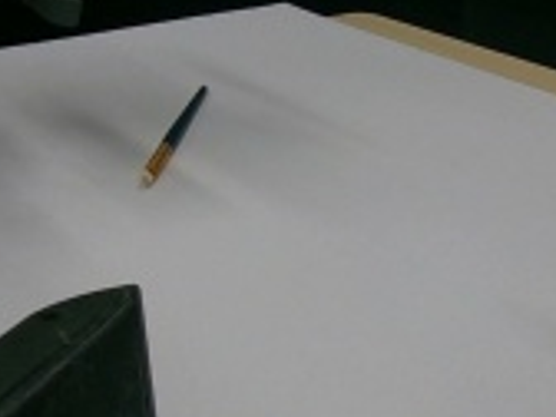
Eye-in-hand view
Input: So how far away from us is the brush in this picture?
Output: 45.7 cm
